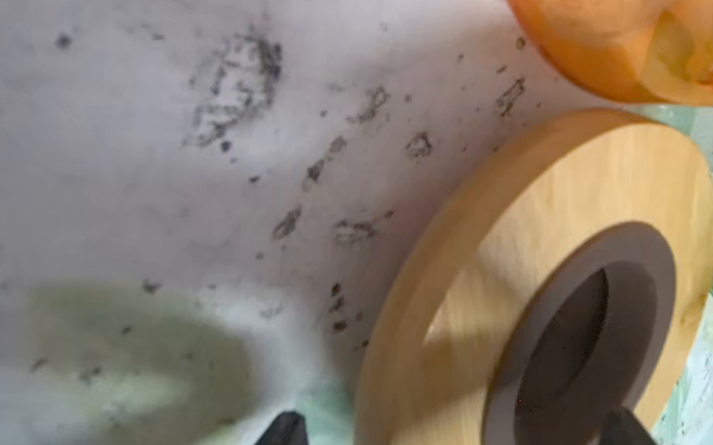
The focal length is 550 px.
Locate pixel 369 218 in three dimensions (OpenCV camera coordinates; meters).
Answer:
(0.003, -0.001, 0.107)

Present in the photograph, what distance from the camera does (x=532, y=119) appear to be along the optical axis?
0.389ft

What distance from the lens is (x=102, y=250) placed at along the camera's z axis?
0.087 meters

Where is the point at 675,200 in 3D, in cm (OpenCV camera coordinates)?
(7.1, -0.4, 11.2)

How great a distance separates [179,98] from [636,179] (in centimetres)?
8.3

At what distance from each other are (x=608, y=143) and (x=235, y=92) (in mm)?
64

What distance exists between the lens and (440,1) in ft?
0.313

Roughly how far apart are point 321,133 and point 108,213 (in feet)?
0.106

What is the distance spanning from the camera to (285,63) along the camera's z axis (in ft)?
0.288

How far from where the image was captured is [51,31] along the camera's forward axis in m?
0.073

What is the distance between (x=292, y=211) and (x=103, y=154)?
2.9 centimetres

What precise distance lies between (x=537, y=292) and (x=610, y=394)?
0.050m

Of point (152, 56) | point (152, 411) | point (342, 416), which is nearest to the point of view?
point (152, 56)

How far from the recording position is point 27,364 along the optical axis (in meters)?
0.089

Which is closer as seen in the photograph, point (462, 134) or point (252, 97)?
point (252, 97)

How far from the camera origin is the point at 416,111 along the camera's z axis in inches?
4.04

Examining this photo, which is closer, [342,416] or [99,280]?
[99,280]

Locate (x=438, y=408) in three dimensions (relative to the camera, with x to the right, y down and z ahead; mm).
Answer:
(14, 28, 95)

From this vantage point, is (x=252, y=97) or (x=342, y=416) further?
(x=342, y=416)

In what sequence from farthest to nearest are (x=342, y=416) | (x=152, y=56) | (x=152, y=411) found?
(x=342, y=416) > (x=152, y=411) > (x=152, y=56)

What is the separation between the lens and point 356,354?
0.389 feet

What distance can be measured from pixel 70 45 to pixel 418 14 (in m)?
0.052

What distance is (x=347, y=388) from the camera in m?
0.121
